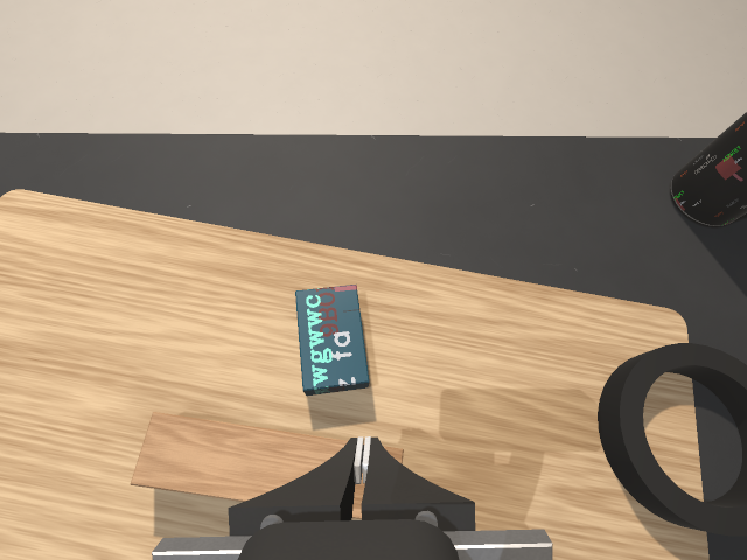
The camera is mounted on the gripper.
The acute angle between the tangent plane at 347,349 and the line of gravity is 90°.
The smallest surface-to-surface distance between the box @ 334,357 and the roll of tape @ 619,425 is 0.143 m.
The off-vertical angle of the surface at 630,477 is 0°.
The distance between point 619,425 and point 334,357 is 0.166 m.
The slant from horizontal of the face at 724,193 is 90°.
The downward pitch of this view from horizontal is 68°.
